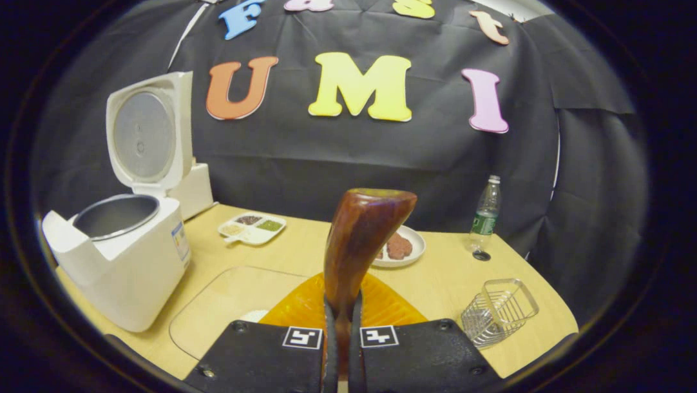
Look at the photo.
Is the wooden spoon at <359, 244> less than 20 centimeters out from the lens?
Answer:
Yes
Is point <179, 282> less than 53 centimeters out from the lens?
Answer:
Yes
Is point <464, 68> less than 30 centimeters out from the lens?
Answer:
No
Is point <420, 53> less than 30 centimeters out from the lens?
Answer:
No
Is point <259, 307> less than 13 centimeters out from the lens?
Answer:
No
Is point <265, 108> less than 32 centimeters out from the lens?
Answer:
No
